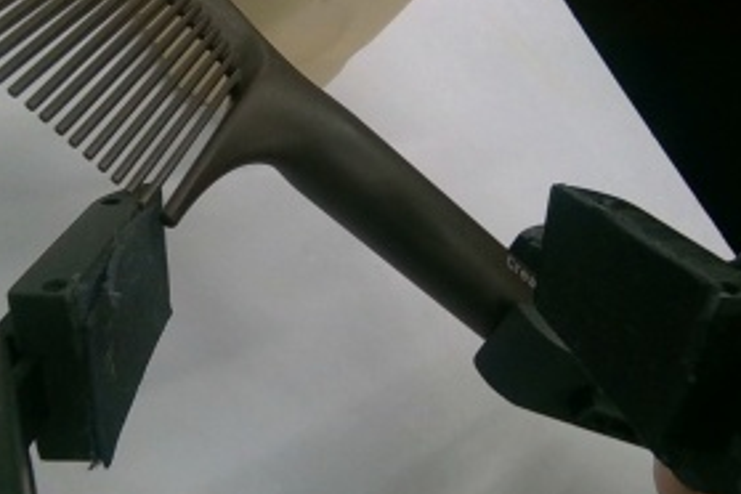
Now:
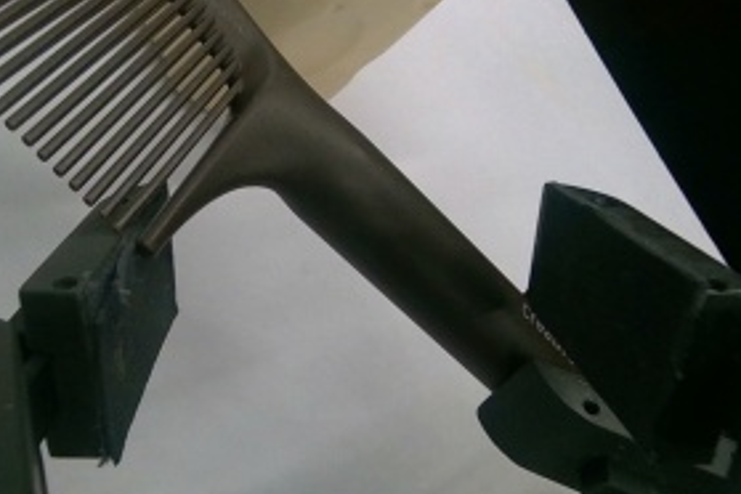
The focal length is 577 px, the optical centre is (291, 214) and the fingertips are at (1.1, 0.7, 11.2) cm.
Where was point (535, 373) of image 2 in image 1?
[521, 316]
